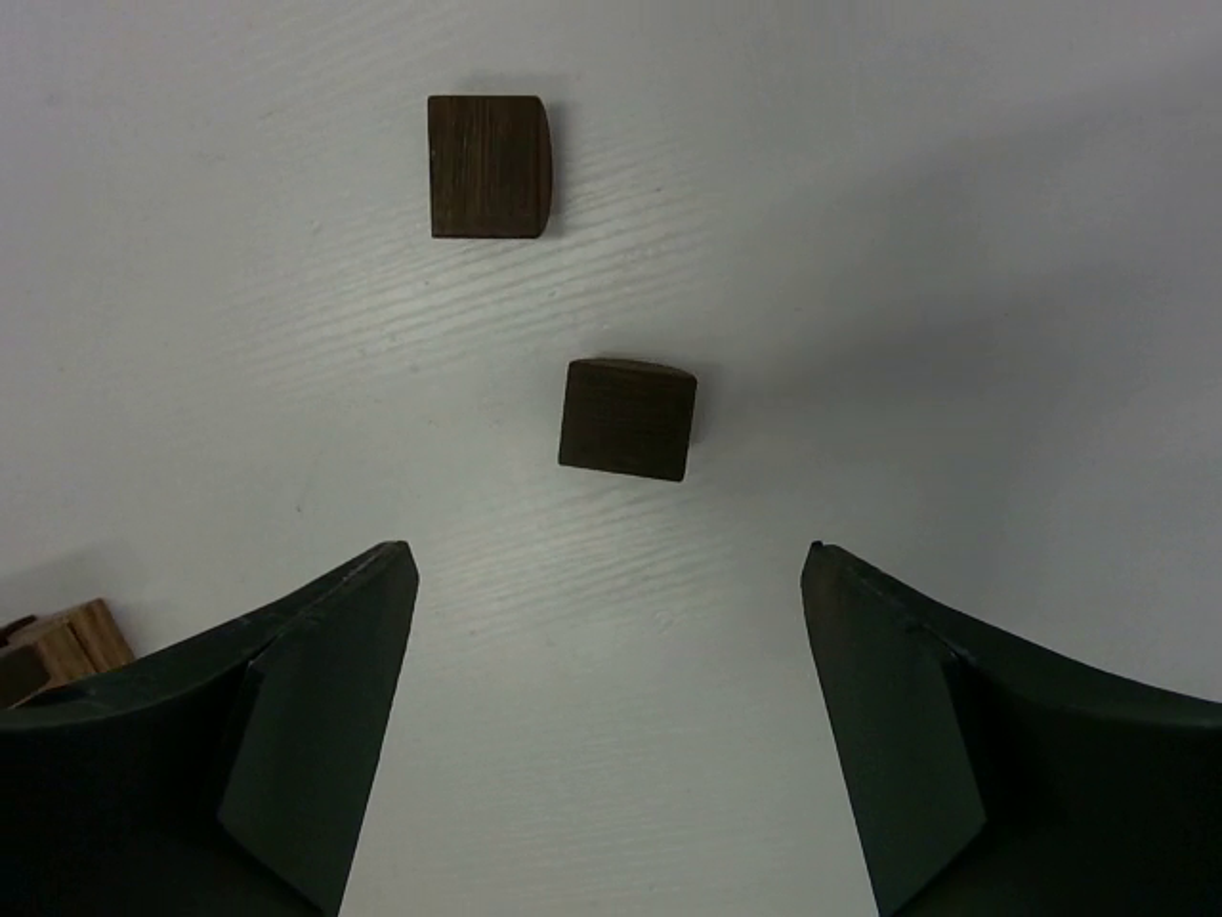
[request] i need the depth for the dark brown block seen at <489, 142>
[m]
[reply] Looks like 0.192 m.
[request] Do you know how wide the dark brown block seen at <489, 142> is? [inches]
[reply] 1.2 in or so.
